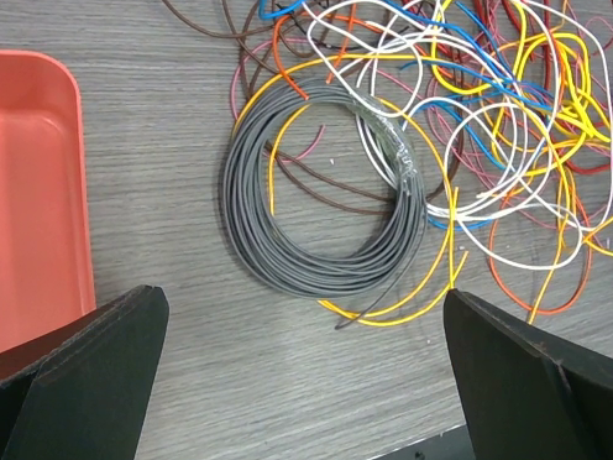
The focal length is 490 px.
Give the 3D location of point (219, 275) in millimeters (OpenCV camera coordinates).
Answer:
(-44, 23, 245)

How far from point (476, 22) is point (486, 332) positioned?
0.899 feet

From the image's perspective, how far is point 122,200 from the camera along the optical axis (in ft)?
0.751

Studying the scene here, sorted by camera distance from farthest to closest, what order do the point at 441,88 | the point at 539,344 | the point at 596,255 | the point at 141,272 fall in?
the point at 596,255, the point at 441,88, the point at 141,272, the point at 539,344

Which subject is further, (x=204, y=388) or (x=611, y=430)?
(x=204, y=388)

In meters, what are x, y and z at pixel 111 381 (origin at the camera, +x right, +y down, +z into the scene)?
(-0.044, 0.035, 0.110)

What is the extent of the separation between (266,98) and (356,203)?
78mm

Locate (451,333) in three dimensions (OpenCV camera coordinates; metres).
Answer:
(0.043, 0.031, 0.142)

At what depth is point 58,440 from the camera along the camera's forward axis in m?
0.086

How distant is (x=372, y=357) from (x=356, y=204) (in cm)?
8.9

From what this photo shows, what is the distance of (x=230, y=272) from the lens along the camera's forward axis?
0.247 metres

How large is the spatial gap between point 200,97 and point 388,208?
0.124 meters

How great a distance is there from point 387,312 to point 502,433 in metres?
0.180

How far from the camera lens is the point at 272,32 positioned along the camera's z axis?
253mm

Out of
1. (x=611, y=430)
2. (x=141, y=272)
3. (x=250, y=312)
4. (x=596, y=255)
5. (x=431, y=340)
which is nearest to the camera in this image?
(x=611, y=430)

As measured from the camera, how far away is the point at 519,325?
0.109 metres

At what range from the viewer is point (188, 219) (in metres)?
0.241

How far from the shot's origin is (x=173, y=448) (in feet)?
0.745

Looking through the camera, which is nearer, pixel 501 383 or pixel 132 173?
pixel 501 383

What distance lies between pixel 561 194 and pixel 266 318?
248mm

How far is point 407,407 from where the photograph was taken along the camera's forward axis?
0.284m

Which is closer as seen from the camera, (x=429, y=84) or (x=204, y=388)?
(x=204, y=388)

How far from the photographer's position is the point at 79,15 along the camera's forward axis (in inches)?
9.02
